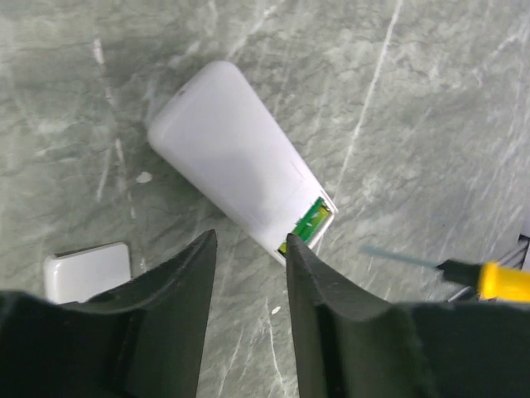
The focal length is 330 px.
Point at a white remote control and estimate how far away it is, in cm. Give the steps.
Location: (236, 158)
Edge pixels: (214, 203), (281, 129)
Apparent span = √((281 - 214)² + (203 - 129)²) = 100 px
Physical span ≈ 5.3 cm
Distance from the camera = focal length · physical span / apparent span = 330 · 5.3 / 100 = 17.5 cm
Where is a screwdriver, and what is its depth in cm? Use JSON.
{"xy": [497, 280], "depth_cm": 15.2}
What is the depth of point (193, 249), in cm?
11.8
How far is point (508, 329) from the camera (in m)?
0.033
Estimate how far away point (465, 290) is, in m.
0.465
